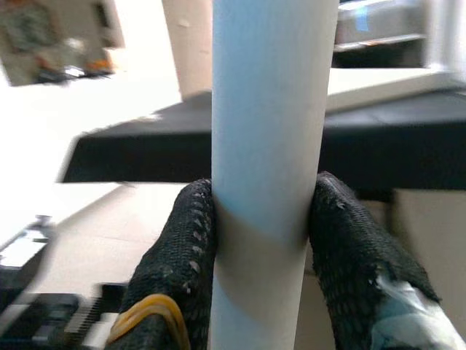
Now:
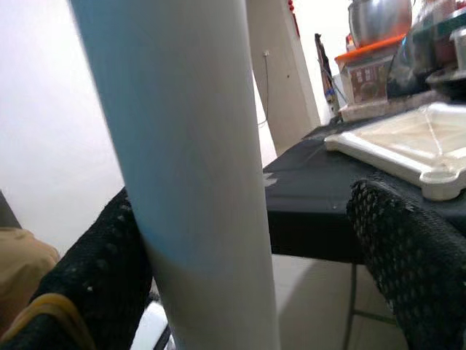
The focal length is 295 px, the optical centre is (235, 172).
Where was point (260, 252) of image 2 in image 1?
on the gripper
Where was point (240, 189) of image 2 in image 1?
moved
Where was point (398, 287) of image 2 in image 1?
on the gripper
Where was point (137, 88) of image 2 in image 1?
moved
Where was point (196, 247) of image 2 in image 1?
moved
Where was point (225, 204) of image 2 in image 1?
moved
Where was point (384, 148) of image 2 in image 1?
hidden
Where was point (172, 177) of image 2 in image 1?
moved
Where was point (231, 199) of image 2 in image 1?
moved
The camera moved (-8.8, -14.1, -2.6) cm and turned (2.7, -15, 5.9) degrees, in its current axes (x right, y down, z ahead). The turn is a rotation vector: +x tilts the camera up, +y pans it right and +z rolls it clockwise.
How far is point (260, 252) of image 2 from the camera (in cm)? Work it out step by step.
In image 1: it moves with the camera, so can't triangulate
Depth by eye ≈ 7.8 cm
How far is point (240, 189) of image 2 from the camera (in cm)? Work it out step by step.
In image 1: it moved, so can't triangulate
Depth by eye ≈ 6.8 cm
